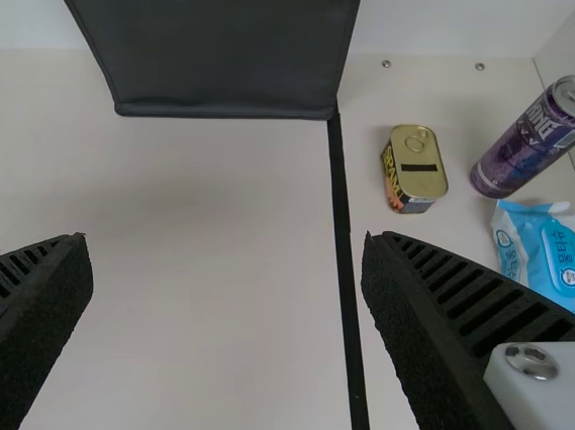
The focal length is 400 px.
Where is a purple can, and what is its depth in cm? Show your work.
Pixel: (543, 133)
Opposite edges: (516, 122), (555, 161)
Span in the image = sqrt((555 - 516)^2 + (161 - 122)^2) = 55 px
Actual span: about 5.6 cm
Distance from the camera = focal length * actual span / span in the image = 400 * 5.6 / 55 = 40.7 cm
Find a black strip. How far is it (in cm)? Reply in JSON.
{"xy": [337, 153], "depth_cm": 51.8}
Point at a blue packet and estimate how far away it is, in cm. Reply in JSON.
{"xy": [536, 236], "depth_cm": 41.4}
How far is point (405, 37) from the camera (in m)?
0.570
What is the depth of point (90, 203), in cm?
48.3
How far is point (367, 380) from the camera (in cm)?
40.4
